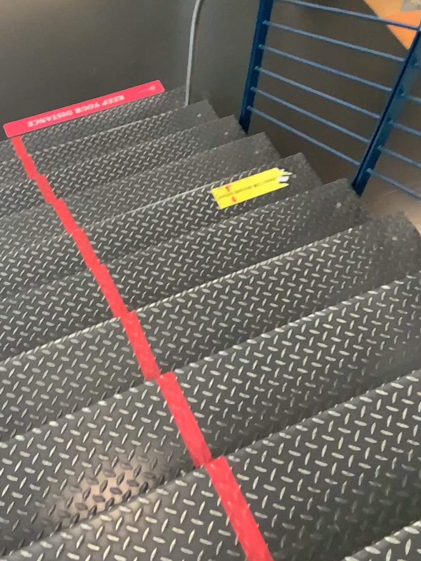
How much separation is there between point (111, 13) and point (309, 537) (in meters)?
3.92

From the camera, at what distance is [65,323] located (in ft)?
7.34

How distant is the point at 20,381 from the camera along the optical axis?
201 cm

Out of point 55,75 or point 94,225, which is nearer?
point 94,225

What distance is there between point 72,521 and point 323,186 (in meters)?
1.70

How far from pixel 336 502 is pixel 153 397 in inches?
21.3

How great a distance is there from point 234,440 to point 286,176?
144 centimetres

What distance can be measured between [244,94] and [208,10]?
0.74 metres

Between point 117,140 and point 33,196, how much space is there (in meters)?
0.63

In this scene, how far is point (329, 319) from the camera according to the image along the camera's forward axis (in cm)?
202

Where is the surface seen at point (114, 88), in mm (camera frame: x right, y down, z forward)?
(-596, -1192, 4198)

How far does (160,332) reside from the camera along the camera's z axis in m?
2.10

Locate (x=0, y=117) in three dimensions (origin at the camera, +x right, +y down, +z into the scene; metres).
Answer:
(-1.26, -0.97, 4.02)

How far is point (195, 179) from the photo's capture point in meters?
3.02

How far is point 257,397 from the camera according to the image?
184 centimetres

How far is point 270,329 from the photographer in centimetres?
203

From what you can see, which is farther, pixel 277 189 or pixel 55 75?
pixel 55 75

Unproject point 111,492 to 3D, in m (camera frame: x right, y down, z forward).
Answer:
(-0.23, 0.49, 1.65)

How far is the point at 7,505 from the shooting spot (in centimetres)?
165

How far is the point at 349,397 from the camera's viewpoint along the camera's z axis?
1.74 m
